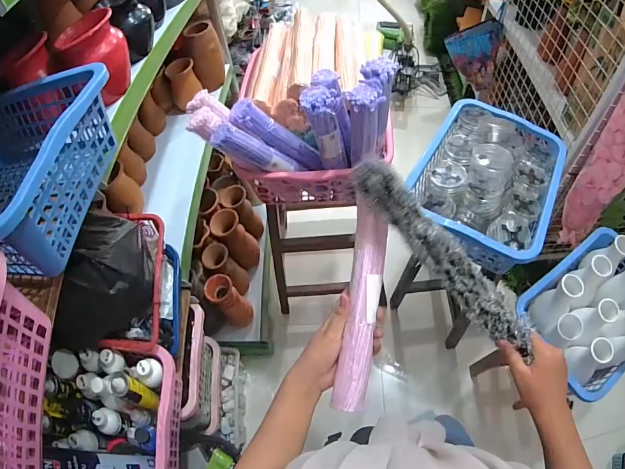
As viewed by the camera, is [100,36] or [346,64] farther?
[346,64]

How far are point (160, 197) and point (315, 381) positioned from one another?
785 mm

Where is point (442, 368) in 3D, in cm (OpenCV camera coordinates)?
(46.3, 50.3, 132.9)

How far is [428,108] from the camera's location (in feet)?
6.856

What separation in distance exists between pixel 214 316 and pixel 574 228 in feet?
3.954

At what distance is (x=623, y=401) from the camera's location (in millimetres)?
1205

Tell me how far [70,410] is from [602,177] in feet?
4.332

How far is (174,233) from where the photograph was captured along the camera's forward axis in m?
0.974

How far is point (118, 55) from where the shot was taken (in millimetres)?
597

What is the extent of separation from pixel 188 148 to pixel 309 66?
21.28 inches

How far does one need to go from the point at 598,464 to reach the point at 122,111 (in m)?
2.007

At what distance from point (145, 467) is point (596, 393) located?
95.5 cm

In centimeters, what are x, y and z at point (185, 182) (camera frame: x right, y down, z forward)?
(-36.3, -13.9, 105.7)

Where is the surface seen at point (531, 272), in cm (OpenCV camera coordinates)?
(92.2, 17.2, 147.1)

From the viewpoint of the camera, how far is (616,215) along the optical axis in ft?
3.491

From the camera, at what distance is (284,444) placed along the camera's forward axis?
0.418 meters

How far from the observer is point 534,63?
1.149 m

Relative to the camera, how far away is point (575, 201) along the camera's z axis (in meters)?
0.895

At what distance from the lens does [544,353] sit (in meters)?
0.410
